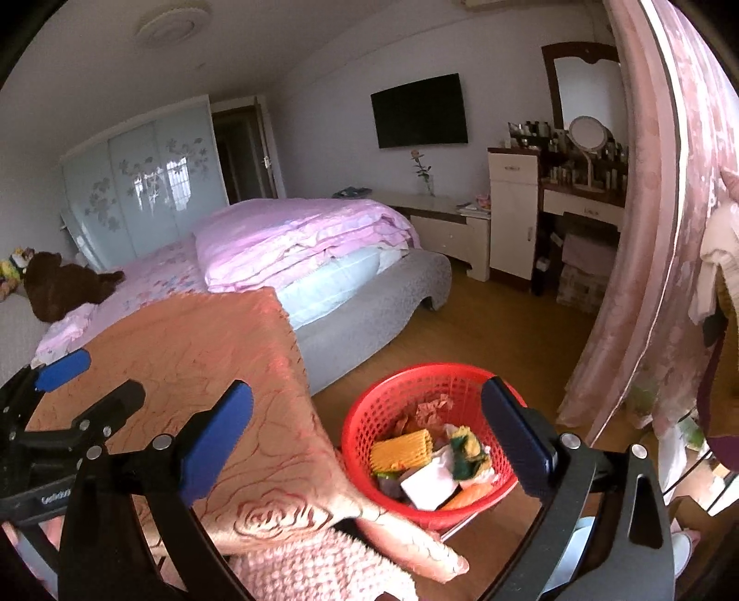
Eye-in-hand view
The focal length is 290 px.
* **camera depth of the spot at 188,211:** 306.9 cm
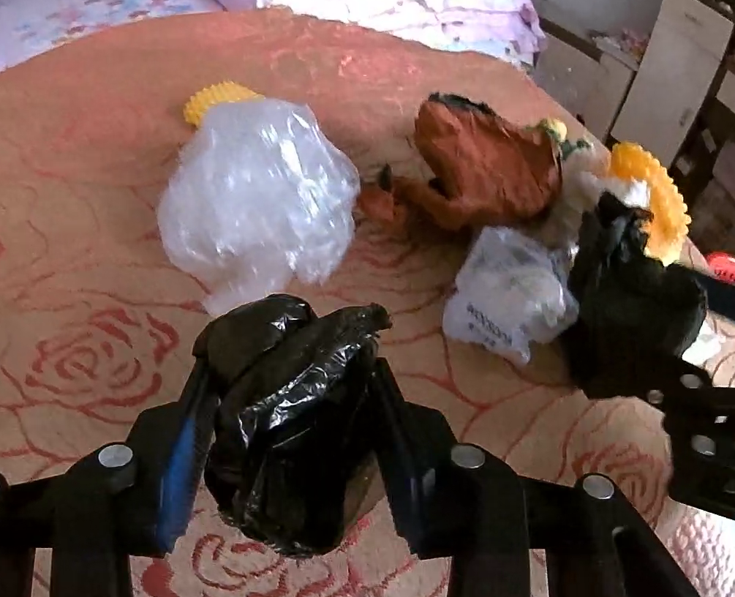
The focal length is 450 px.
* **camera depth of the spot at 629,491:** 16.2 cm
